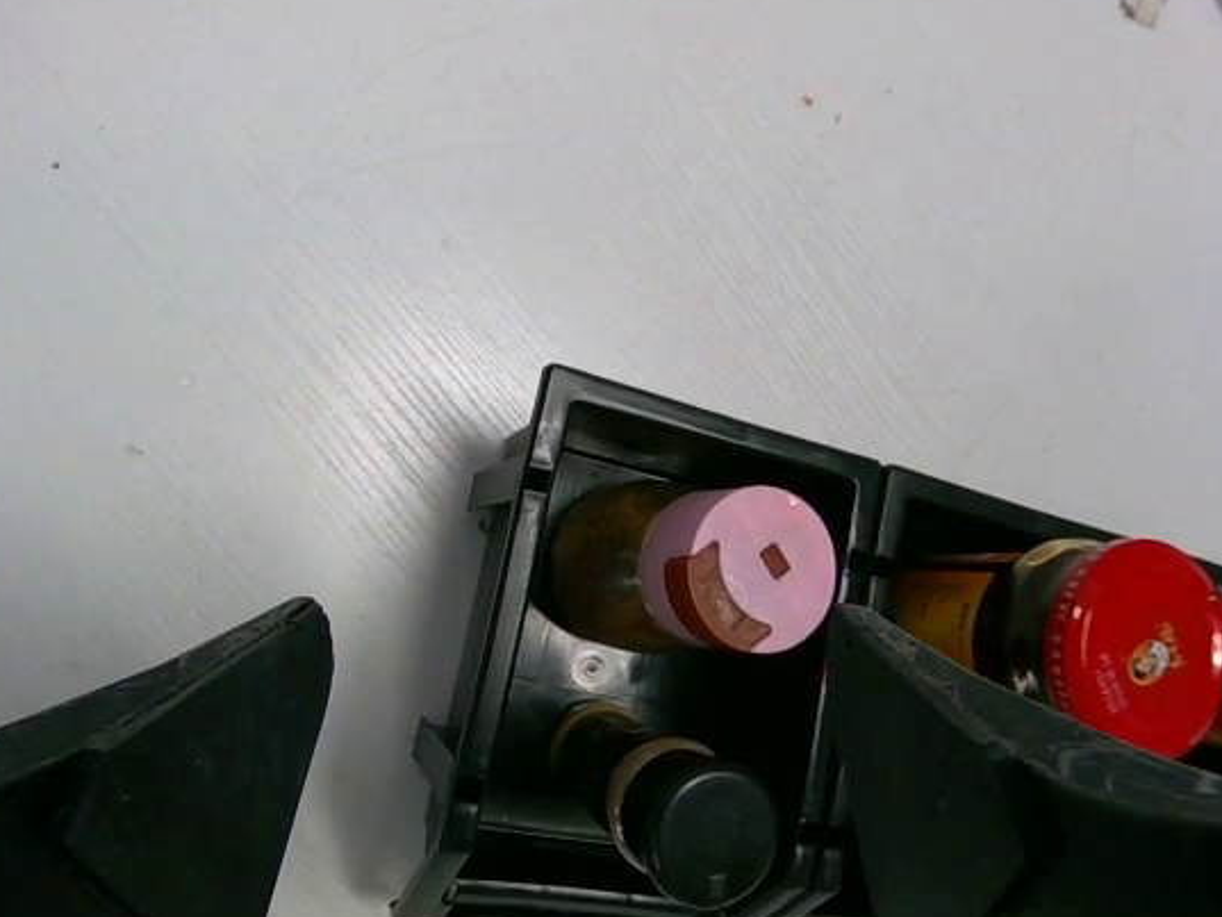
Prompt: Measure the width of the pink cap from the image.
Response: 5.6 centimeters

Prompt: What's the 3D distance the jar at (1107, 631) to the pink cap at (738, 563)?
Response: 10.8 centimeters

